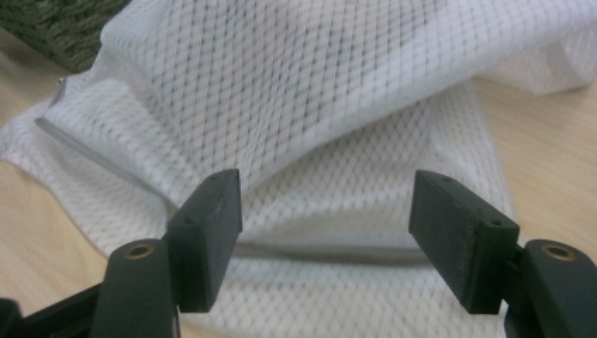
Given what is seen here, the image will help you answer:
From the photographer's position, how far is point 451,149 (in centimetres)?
20.2

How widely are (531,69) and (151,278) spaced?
292 mm

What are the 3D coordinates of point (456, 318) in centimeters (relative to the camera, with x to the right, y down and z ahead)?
(7.9, 7.5, 15.1)

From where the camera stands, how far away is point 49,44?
0.258 metres

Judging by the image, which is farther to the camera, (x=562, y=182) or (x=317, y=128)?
(x=562, y=182)

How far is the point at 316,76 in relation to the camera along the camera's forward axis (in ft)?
0.513

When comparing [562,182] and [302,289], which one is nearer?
[302,289]

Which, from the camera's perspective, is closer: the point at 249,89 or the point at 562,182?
the point at 249,89

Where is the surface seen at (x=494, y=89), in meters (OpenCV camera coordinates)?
(0.163, -0.066, 0.251)

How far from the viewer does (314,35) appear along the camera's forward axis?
6.25 inches

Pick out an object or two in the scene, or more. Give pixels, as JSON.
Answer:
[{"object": "mesh", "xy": [317, 106]}]

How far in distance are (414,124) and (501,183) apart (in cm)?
8.0

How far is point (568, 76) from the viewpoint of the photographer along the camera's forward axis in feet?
0.770

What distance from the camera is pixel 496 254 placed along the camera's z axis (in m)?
0.070

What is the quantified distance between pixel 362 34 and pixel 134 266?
0.145 m

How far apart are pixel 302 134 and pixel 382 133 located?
4.6 cm

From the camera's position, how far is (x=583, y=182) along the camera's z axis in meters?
0.203

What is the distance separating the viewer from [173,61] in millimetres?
181
